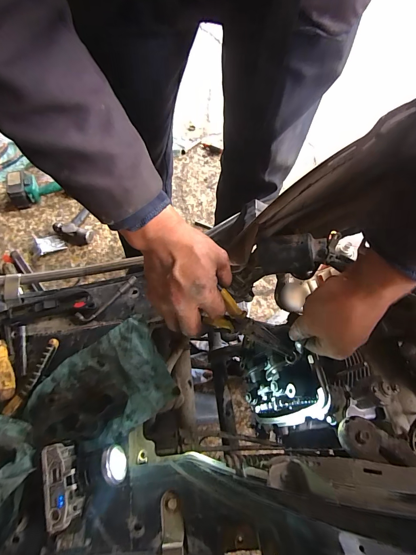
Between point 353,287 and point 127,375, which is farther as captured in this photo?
point 127,375

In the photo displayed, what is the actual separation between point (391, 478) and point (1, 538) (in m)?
0.429

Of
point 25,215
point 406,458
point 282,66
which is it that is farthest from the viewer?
point 25,215

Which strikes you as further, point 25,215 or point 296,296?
point 25,215

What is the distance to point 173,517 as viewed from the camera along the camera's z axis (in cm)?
36.5

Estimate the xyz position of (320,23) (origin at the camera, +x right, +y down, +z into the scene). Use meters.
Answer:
(0.135, -0.305, 0.367)

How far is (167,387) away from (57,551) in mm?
222

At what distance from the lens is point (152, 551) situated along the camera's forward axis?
13.75 inches

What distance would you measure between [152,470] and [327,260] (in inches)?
13.71

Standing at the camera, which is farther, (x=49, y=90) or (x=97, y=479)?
(x=97, y=479)

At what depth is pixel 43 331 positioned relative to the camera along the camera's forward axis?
0.504m

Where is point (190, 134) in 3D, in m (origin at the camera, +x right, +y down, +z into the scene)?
(-0.074, -0.600, 1.282)

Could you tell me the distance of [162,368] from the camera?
481mm

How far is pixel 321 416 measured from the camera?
1.112ft

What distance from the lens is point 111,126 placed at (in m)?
0.270

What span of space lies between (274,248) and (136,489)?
34.7 centimetres

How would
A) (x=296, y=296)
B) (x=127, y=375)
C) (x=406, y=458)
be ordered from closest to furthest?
(x=406, y=458) < (x=127, y=375) < (x=296, y=296)

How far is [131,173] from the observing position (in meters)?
0.279

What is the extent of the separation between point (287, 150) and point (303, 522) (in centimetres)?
48.9

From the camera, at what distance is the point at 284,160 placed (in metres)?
0.500

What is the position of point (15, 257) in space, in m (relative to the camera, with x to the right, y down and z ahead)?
(-0.593, -0.062, 0.939)

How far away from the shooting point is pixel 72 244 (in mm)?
970

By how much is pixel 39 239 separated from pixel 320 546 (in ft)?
3.262
